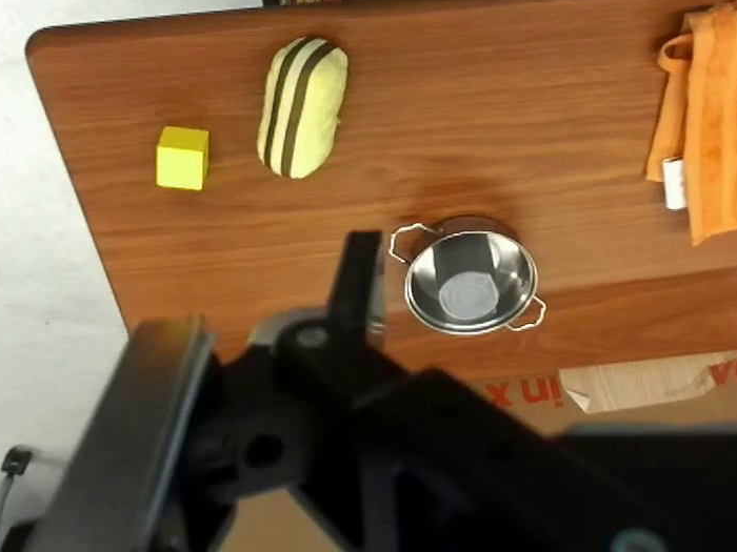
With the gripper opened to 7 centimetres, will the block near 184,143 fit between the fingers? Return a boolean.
True
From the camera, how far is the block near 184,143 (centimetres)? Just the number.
50.9
